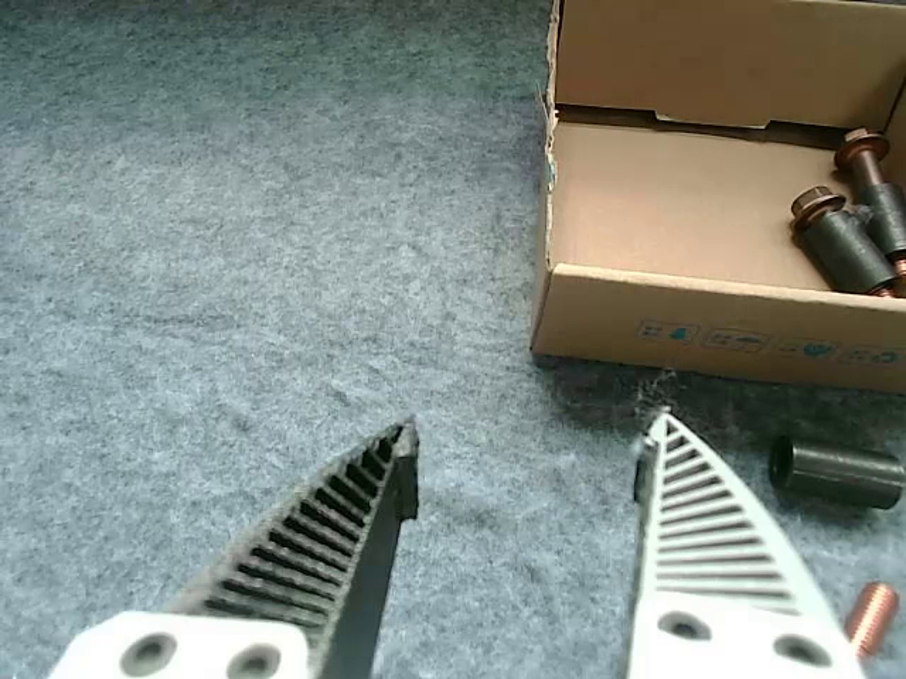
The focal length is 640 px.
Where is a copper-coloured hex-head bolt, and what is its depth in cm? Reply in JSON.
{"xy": [864, 149], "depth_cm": 27.2}
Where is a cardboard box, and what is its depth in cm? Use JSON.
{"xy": [741, 296], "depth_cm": 18.9}
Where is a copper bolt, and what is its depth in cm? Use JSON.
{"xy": [875, 607], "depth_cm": 18.9}
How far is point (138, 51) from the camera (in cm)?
33.2
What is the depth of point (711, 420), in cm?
22.4
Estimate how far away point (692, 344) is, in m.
0.215
